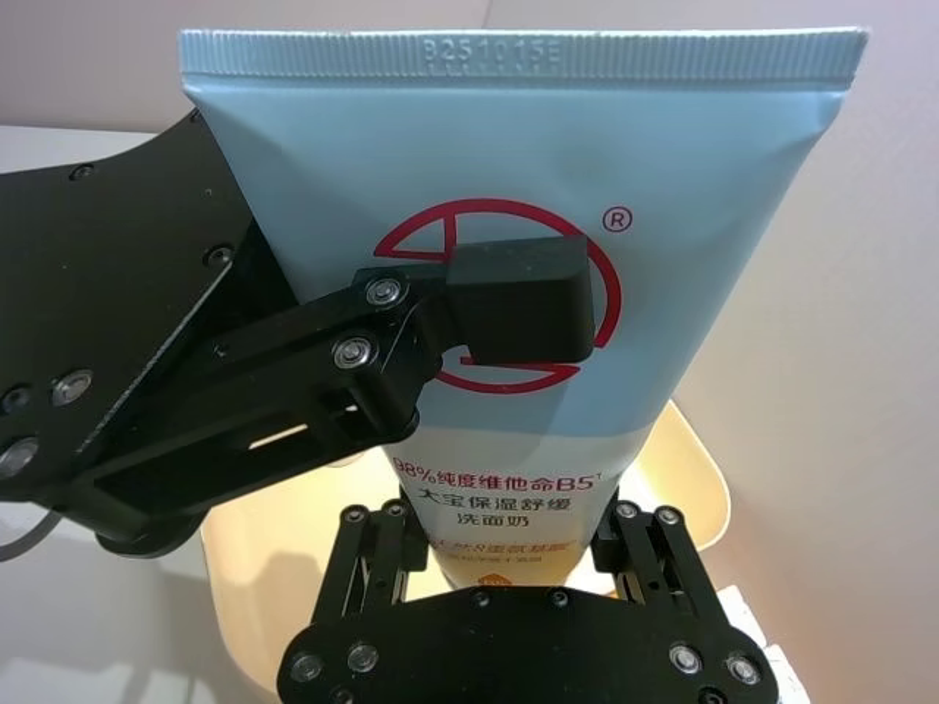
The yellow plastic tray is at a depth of thirty-eight centimetres.
